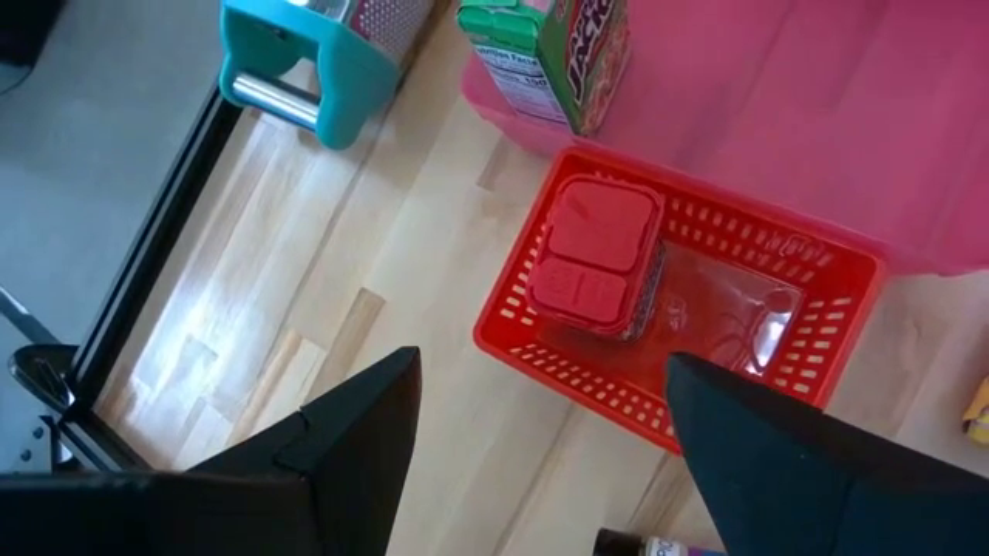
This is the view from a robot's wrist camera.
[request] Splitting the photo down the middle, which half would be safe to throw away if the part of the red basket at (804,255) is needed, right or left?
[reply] left
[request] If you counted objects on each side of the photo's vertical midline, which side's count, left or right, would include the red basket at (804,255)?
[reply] right
